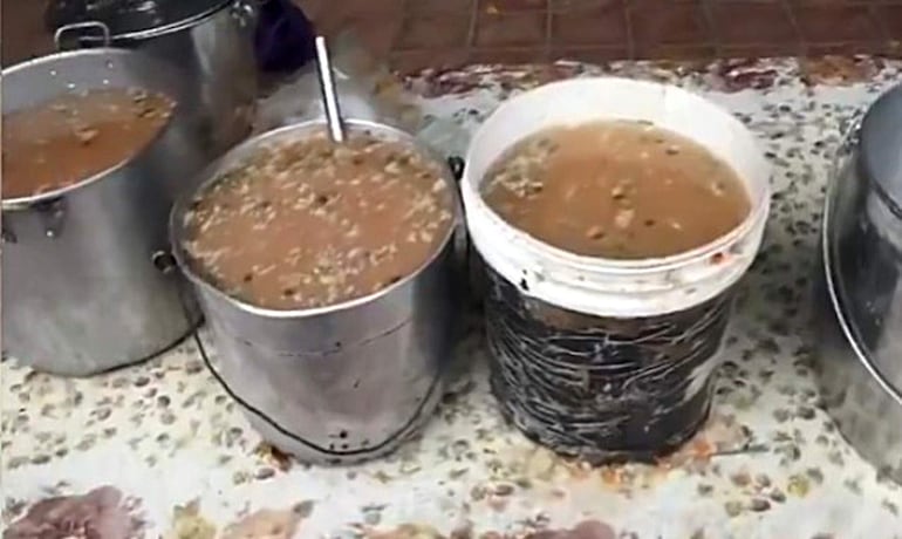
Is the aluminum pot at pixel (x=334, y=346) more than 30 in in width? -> no
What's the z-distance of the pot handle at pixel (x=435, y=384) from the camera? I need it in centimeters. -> 206.9 cm
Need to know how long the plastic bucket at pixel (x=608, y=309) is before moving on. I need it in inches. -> 14.5 in
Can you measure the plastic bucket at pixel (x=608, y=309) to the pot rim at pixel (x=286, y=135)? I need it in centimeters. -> 44.6 cm
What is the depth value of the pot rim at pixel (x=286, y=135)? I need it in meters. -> 2.130 m
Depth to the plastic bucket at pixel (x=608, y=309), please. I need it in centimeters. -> 187.6 cm
